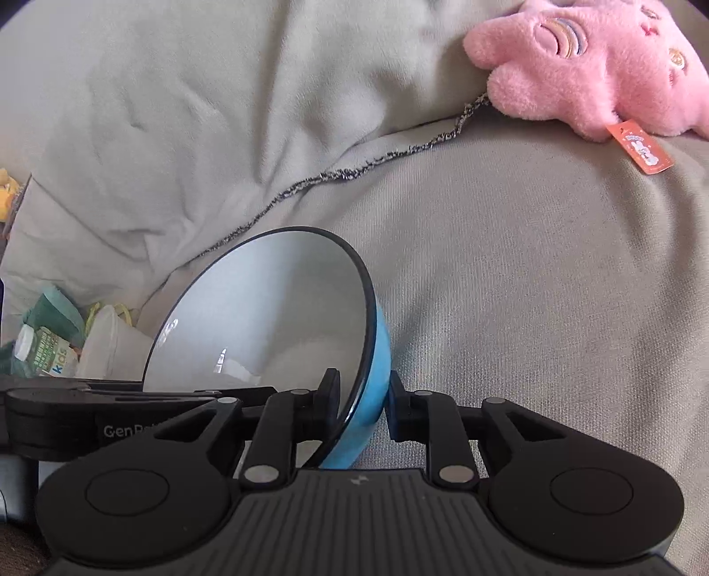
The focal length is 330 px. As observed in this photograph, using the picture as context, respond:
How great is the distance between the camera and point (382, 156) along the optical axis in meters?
0.28

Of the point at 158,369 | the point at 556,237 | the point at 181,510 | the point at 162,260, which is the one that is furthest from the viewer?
the point at 162,260

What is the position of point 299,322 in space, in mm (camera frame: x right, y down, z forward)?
(-31, 12, 171)

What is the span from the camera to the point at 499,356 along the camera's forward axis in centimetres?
16.2

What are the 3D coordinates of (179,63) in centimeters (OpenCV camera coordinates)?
(-17.0, -22.2, 21.8)

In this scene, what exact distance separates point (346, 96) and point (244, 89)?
9.7 centimetres

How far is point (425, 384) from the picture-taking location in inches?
6.85

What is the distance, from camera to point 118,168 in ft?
0.98

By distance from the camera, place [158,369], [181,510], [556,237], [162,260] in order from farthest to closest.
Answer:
[162,260], [556,237], [158,369], [181,510]

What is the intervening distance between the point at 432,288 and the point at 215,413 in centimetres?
15.1

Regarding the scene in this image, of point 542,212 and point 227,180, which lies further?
point 227,180

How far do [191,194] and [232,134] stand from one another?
10.0cm

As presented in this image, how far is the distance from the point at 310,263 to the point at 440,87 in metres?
0.22

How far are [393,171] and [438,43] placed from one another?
128mm

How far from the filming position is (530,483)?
5.0 cm

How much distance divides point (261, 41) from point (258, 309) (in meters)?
0.24

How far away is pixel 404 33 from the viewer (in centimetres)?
20.9

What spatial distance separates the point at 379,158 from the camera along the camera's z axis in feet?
0.93

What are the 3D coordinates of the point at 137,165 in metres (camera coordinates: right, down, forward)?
(-0.262, -0.157, 0.302)

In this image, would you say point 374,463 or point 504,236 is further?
point 504,236

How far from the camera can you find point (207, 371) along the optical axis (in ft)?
0.54

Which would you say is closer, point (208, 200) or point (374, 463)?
point (374, 463)

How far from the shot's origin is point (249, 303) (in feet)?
0.57
